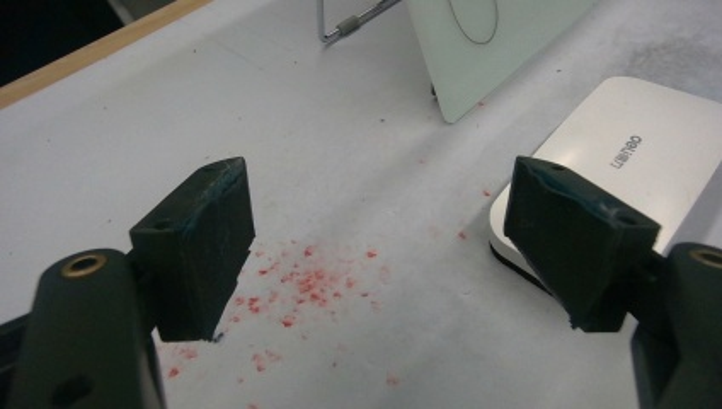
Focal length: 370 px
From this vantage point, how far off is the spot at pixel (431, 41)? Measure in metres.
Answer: Depth: 0.20 metres.
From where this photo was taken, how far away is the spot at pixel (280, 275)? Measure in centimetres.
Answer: It's about 18 centimetres away.
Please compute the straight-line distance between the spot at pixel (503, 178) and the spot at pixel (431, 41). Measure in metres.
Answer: Around 0.08 metres.
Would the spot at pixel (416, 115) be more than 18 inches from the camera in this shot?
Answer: Nope.
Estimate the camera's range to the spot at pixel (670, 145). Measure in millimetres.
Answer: I'd estimate 168 millimetres.
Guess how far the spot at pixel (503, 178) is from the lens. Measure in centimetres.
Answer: Roughly 20 centimetres.
